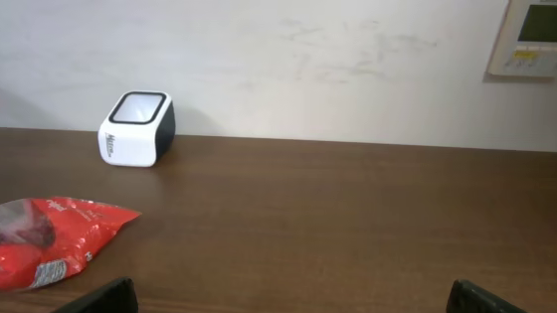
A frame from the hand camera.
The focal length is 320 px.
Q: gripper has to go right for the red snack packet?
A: No.
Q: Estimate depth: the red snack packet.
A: 30.8cm.
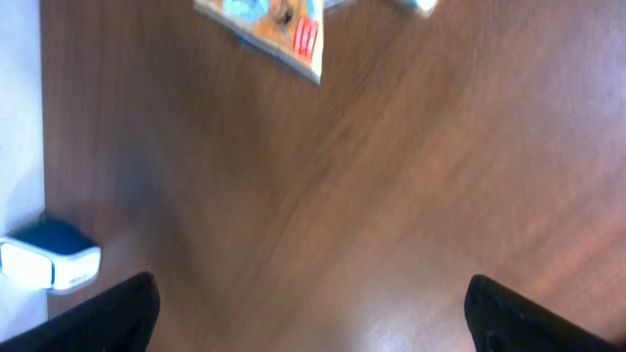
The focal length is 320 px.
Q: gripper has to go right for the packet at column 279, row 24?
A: No.
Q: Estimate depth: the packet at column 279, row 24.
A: 24.5cm.
